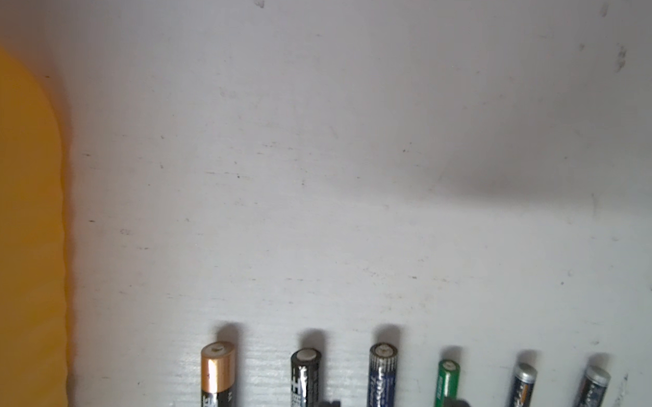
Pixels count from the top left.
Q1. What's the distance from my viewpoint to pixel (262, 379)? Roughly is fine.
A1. 7 inches

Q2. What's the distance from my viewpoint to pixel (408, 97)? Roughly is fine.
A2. 6 inches

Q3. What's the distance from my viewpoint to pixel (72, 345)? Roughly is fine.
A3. 7 inches

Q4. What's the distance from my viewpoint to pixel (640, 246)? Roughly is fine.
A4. 5 inches

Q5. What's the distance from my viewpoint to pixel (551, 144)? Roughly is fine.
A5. 5 inches

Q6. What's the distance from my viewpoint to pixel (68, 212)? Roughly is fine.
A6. 7 inches

